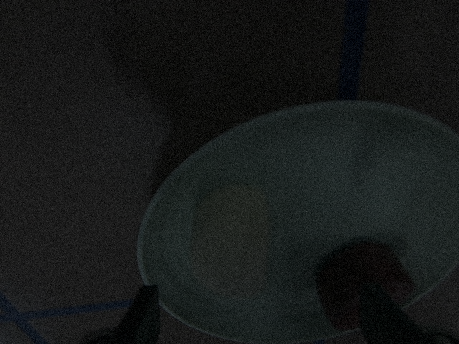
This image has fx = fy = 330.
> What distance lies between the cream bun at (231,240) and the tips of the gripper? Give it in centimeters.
It measures 2.8 cm.
